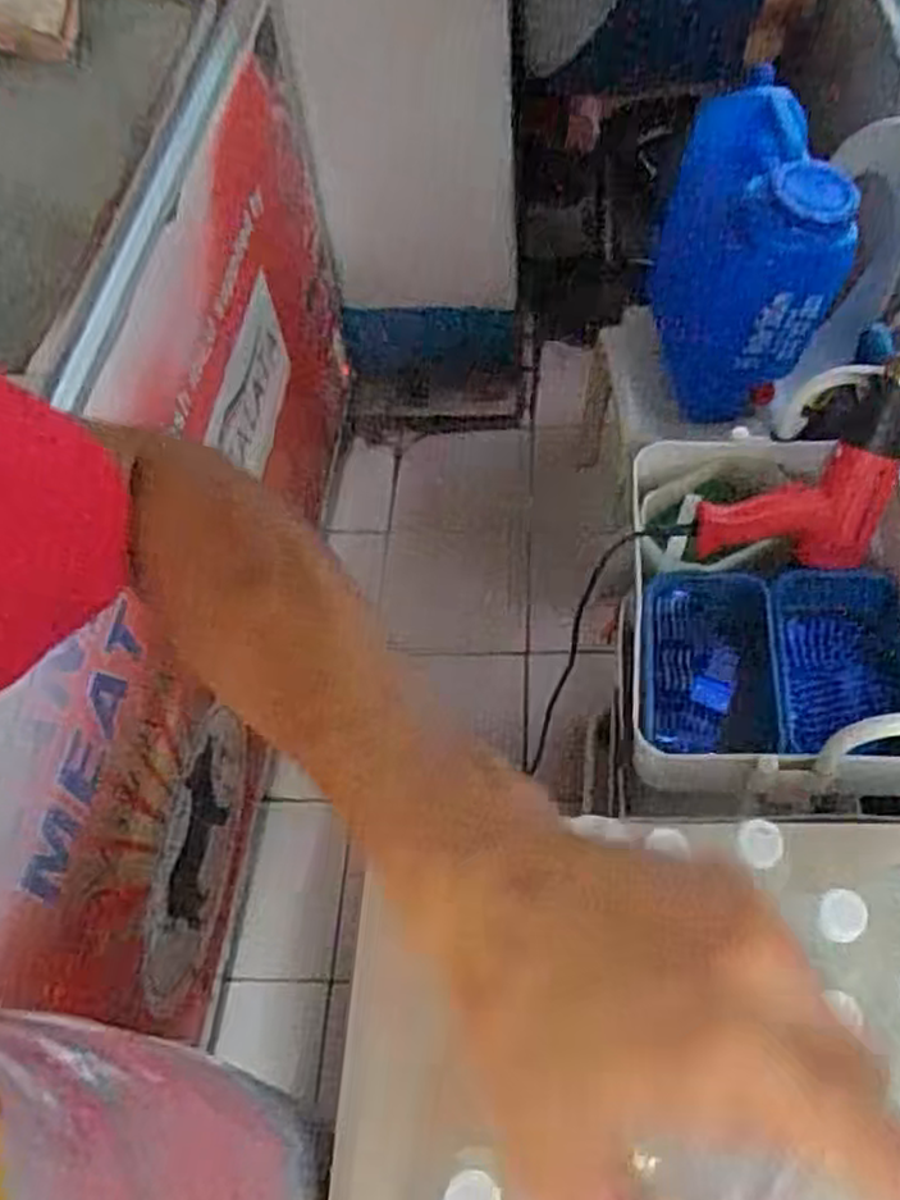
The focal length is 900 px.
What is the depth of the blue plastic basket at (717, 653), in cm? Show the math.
Endpoints: (708, 574), (708, 755)
True size ≈ 18.7 cm
Apparent size = 755 - 574 = 181 px
Distance = focal length * true size / apparent size = 900 * 18.7 / 181 = 93.0 cm
